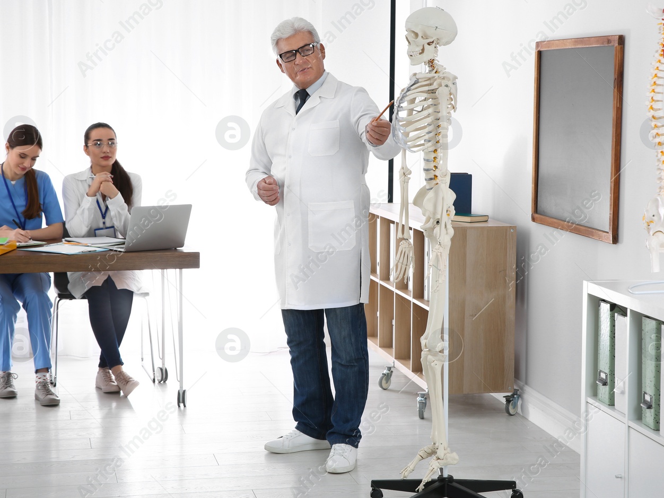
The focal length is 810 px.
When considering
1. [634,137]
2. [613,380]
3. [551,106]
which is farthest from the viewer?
[551,106]

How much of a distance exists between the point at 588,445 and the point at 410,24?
1370 millimetres

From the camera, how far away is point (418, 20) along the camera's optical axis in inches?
92.8

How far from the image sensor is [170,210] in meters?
3.43

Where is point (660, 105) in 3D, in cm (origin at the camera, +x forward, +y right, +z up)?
(213, 86, 38)

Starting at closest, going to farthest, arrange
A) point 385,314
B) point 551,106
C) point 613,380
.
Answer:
point 613,380 → point 551,106 → point 385,314

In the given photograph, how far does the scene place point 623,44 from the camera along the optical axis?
280cm

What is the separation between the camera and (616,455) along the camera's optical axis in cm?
230

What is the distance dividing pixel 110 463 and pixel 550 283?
6.17 feet

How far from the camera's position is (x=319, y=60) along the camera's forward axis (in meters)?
2.95

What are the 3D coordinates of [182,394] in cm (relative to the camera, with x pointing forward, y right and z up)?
(373, -68, -67)

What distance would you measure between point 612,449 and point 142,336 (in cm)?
281

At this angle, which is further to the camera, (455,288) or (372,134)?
(455,288)

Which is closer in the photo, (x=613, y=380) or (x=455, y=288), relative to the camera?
(x=613, y=380)

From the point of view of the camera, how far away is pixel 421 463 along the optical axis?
303cm

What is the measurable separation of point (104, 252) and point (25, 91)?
1734 mm

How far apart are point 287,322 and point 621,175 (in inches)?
52.1

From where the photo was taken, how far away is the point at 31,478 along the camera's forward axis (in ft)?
9.45

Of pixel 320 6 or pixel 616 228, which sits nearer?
pixel 616 228

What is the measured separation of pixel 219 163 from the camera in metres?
4.85

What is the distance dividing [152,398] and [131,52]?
2.05 meters

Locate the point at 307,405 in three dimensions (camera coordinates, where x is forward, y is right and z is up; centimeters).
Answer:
(316, -9, -61)

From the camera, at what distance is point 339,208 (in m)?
2.91
